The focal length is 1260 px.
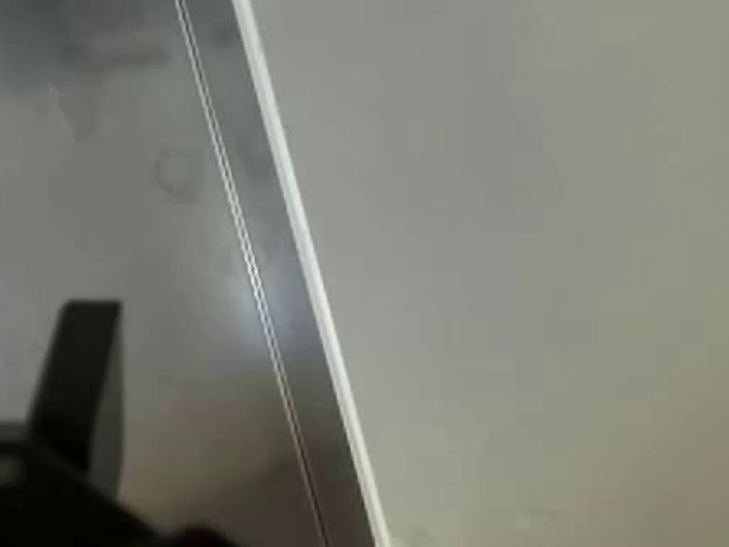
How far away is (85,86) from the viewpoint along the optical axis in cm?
53.8

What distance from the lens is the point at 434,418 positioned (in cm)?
44.2

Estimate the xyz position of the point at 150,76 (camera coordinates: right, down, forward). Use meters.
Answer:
(-0.094, -0.087, 0.544)

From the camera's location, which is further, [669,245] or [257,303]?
[257,303]

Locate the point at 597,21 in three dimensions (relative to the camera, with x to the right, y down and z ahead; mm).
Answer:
(74, -82, 415)

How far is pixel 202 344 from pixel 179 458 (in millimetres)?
58

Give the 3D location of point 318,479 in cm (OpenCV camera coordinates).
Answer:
(-2.3, 10.0, 61.8)

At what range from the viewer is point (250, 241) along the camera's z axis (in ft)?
1.896

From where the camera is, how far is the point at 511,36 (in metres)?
0.410

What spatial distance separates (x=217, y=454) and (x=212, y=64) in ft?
0.616

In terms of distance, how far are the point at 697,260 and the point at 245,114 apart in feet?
0.686

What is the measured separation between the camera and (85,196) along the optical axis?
55.2 cm

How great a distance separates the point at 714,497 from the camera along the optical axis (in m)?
0.478

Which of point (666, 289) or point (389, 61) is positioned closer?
point (389, 61)

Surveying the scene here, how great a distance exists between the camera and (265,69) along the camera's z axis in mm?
394

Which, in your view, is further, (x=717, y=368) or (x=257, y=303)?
(x=257, y=303)

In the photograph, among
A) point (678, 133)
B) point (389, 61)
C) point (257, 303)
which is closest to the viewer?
point (389, 61)

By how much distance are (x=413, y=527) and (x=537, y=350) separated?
0.251 feet

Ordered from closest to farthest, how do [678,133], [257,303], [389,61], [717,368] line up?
[389,61]
[678,133]
[717,368]
[257,303]

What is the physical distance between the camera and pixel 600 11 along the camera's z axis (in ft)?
1.361

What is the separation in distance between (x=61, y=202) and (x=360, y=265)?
189 millimetres

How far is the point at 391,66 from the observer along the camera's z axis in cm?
40.3

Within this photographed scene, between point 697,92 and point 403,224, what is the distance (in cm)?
10.7
